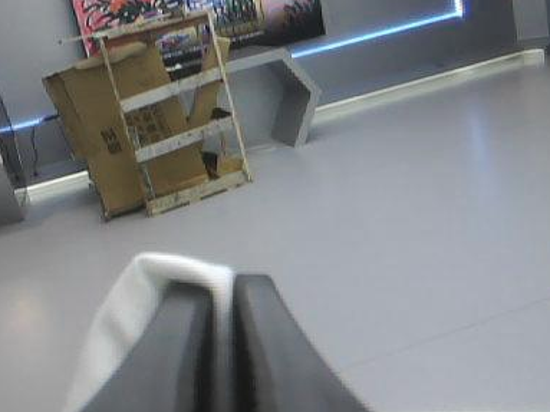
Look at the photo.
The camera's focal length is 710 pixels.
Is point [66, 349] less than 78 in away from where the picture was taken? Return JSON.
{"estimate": false}
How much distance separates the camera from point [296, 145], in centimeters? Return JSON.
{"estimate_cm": 551.0}
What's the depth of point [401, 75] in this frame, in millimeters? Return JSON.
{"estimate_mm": 6278}
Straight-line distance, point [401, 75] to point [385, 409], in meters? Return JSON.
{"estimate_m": 4.366}
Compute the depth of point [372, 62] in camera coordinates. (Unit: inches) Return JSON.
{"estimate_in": 243.5}
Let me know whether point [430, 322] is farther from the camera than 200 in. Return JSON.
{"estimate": false}
